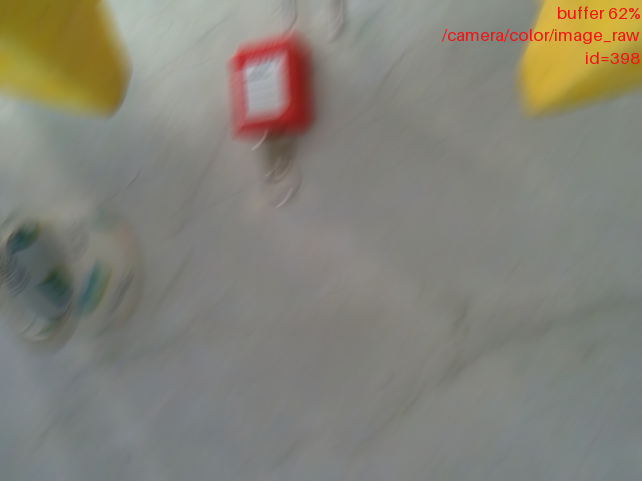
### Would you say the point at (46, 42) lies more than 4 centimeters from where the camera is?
yes

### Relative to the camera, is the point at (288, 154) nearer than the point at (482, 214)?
no

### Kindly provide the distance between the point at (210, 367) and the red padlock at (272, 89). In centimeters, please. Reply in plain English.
~19.4 centimeters

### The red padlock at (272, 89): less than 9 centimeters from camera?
no

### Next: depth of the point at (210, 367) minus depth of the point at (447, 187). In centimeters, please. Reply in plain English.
The point at (210, 367) sits 8.1 centimeters further back.

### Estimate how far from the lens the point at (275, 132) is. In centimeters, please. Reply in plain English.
It's about 22.3 centimeters away.

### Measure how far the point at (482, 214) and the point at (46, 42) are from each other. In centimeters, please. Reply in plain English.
Around 18.1 centimeters, point to point.

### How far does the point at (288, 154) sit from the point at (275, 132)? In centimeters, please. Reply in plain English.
Straight line: 1.5 centimeters.

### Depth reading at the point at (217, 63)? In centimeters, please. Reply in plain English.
Estimated at 24.7 centimeters.

